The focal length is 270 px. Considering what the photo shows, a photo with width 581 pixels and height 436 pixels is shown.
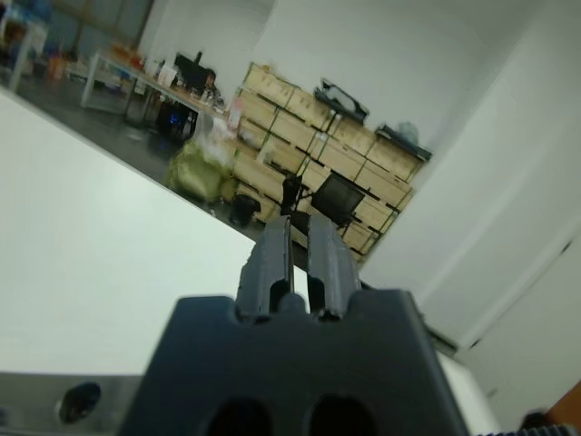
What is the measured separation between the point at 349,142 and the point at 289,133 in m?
0.665

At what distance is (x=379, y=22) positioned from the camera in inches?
108.91

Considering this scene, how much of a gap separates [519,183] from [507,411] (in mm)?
1820

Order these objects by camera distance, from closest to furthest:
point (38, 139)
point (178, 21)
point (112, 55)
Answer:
1. point (38, 139)
2. point (112, 55)
3. point (178, 21)

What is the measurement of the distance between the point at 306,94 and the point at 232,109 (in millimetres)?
852

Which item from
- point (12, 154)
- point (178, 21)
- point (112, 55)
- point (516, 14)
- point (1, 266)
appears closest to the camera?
point (1, 266)

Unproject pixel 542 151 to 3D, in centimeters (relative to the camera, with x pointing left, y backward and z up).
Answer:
(-198.8, -217.1, 67.2)

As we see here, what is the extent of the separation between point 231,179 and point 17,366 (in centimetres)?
264.2

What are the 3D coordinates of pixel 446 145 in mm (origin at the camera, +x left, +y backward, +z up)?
(-1329, -2447, 795)

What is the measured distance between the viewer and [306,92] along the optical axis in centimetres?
290.2

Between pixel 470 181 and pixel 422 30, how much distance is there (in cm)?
167.0

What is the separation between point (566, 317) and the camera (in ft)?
6.624

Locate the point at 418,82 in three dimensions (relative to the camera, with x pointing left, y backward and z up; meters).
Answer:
(-1.244, -2.811, 1.580)

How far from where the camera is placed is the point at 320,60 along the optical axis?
116.24 inches

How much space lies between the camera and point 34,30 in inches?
105.30

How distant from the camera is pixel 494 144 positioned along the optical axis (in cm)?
224.8

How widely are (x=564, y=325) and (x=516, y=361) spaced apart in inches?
17.97

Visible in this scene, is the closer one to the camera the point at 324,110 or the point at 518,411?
the point at 518,411

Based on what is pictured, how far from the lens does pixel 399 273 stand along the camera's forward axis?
8.510 feet

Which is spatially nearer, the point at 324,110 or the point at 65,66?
the point at 324,110

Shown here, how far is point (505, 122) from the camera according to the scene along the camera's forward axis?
7.226 ft

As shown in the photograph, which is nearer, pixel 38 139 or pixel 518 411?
pixel 38 139

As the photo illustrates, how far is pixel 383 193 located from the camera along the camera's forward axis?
2664mm
